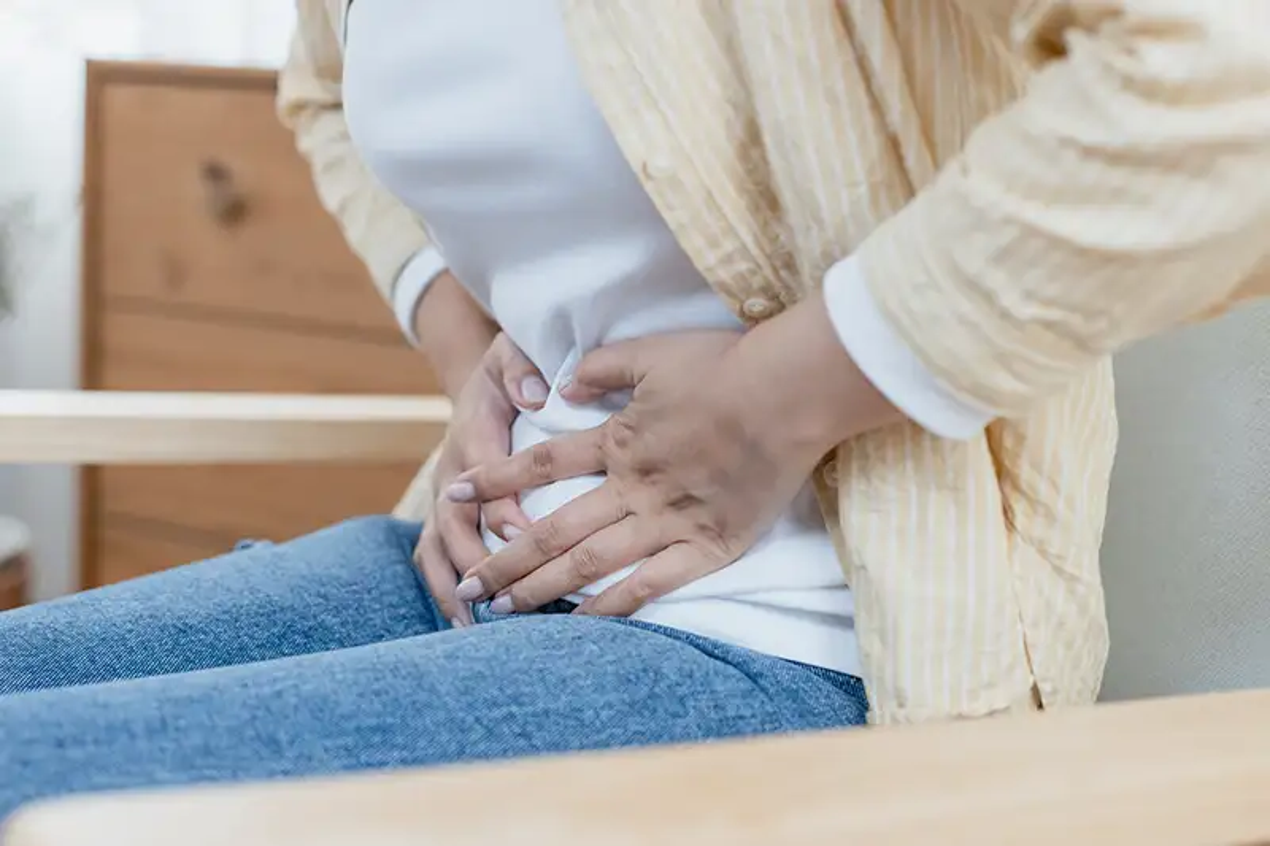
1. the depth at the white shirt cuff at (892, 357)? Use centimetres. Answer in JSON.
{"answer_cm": 93}
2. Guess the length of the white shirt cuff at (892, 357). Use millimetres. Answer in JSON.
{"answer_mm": 95}
